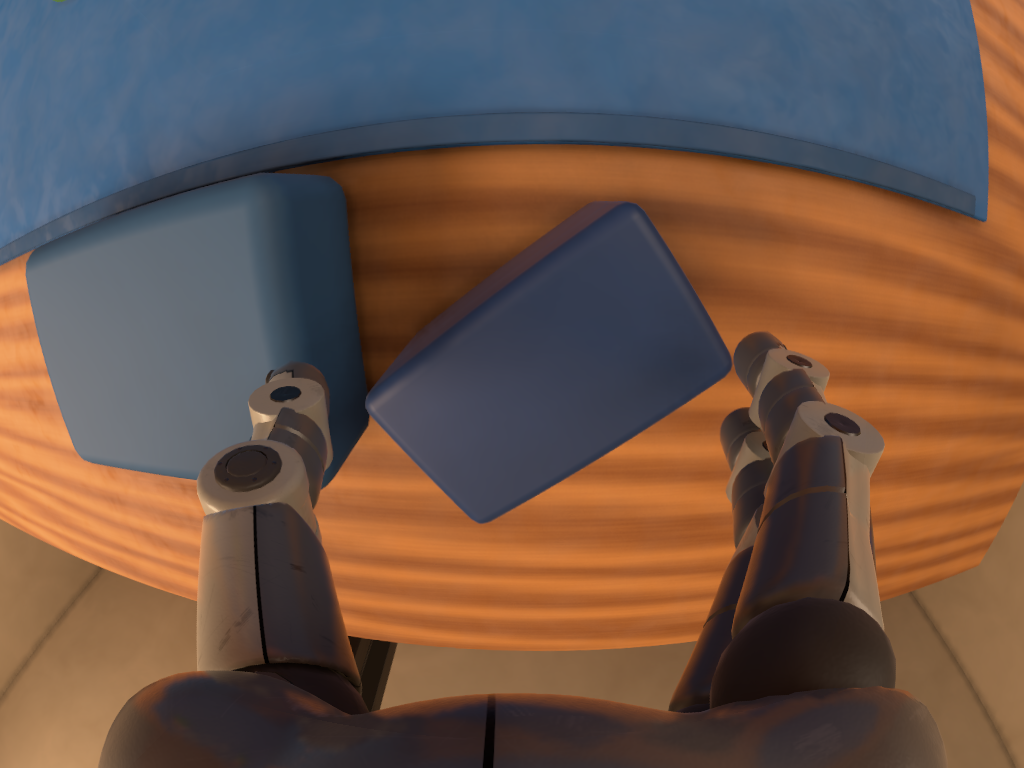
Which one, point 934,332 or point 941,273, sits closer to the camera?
point 941,273

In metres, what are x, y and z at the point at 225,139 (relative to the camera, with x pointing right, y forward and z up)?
(-0.197, 0.236, 0.168)

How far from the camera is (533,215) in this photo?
10.37 inches

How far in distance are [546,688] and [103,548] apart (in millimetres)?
1393

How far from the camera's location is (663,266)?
166 millimetres

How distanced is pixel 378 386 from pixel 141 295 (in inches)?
6.04

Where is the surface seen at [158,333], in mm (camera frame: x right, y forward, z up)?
(-196, 196, 28)

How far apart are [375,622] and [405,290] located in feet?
1.161

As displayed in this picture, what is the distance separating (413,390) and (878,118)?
14.08 inches

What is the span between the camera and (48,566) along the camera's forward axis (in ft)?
3.983

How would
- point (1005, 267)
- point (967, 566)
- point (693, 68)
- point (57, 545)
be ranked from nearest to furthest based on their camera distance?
point (693, 68)
point (1005, 267)
point (967, 566)
point (57, 545)

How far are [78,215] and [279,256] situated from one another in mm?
295

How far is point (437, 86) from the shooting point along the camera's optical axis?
0.225m

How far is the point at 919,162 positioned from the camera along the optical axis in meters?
0.212

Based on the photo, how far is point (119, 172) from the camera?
0.240m

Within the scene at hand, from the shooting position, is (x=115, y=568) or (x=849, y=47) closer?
(x=849, y=47)

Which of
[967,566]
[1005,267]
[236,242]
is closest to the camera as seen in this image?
[236,242]

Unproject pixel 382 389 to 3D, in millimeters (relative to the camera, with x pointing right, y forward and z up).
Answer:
(-57, 195, -2)

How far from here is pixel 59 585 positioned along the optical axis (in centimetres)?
125.4

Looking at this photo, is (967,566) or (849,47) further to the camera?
(967,566)

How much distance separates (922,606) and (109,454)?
260.1cm

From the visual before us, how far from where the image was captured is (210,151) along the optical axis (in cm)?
23.9

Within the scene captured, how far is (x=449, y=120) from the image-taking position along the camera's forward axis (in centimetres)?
23.0
